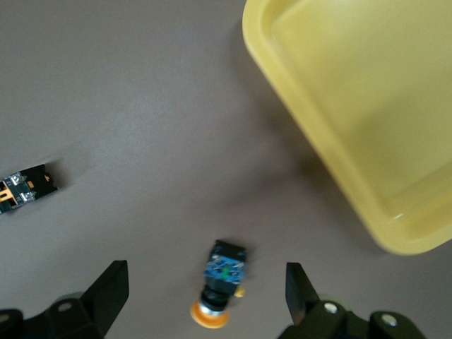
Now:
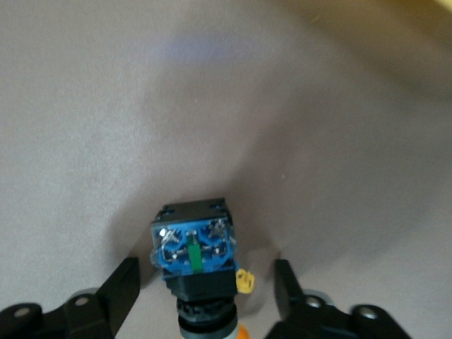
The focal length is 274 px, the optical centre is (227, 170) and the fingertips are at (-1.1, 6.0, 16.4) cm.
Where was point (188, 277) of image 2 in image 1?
[217, 279]
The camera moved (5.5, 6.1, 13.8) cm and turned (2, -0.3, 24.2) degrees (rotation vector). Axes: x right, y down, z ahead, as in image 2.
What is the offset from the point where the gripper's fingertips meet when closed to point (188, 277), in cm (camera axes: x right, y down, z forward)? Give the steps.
Match in image 1: (217, 279)
Lens distortion: small
Corrected for the turn = (217, 279) rotated by (-2, 0.3, -24.2) degrees = (266, 284)
Parallax in x = 266 - 188 = 78 px
Pixels from centre = 266 - 227 = 39 px
Depth = (focal length * move right - pixels from centre * move ahead) / parallax = (274 * 5.5 - 39 * 13.8) / 78 = (1507 - 538.2) / 78 = 968.8 / 78 = 12.4 cm
Right of the camera = (x - centre x) * depth / focal length = (188 - 227) * 12.4 / 274 = -1.8 cm
Down from the camera = (y - centre y) * depth / focal length = (277 - 170) * 12.4 / 274 = 4.8 cm
Offset = (right, down, depth) - fingertips = (-1.8, 4.8, 12.4) - (-1.1, 6.0, 16.4) = (-0.7, -1.2, -4.0) cm
If I closed now, would that point be between the fingertips? maybe
